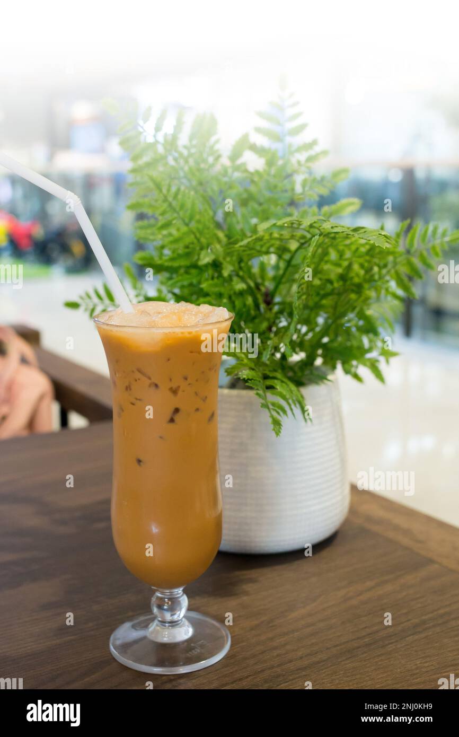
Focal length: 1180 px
depth at the tall glass - 71.2 cm
the spot at (175, 277) distance from lens - 84.0 cm
range to the glass stem - 73.1 cm
sensor-to-white ceramic pot distance - 81.8 cm
camera depth of the glass base - 71.9 cm
range the white ceramic pot @ (281, 472) to the glass base @ (167, 648) - 15.8 cm
the spot at (442, 560) distance from lens - 82.9 cm
estimated depth of the spot at (130, 519) - 72.1 cm
